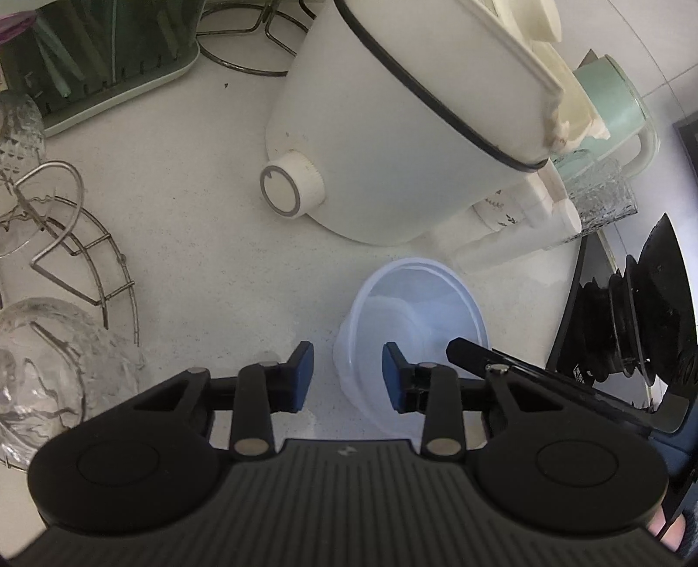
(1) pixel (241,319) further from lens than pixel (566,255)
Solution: No.
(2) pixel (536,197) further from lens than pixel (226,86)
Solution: No.
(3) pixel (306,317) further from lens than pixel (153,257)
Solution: Yes.
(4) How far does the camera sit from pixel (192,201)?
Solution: 0.190m.
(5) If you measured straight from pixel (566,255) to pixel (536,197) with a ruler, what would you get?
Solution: 0.359m.
